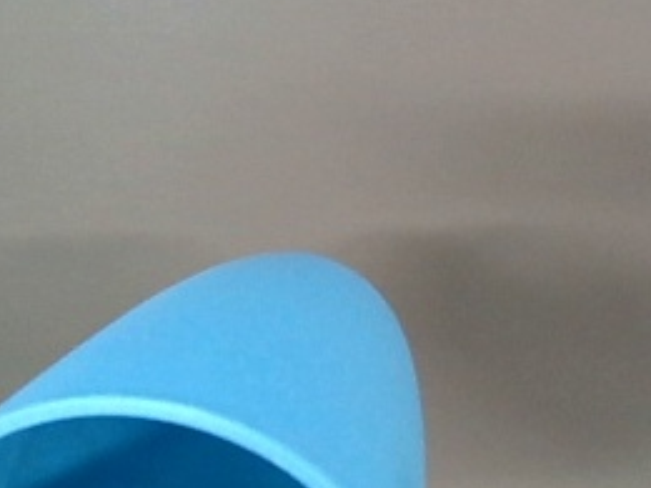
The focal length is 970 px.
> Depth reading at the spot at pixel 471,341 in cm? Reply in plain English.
The estimated depth of the spot at pixel 471,341 from the camera is 33.5 cm.
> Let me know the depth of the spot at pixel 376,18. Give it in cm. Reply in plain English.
Relative to the camera, the spot at pixel 376,18 sits at a depth of 30.7 cm.
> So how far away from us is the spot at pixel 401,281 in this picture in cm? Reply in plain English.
Relative to the camera, the spot at pixel 401,281 sits at a depth of 33.1 cm.
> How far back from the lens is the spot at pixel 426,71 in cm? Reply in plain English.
The camera sees the spot at pixel 426,71 at a depth of 31.0 cm.
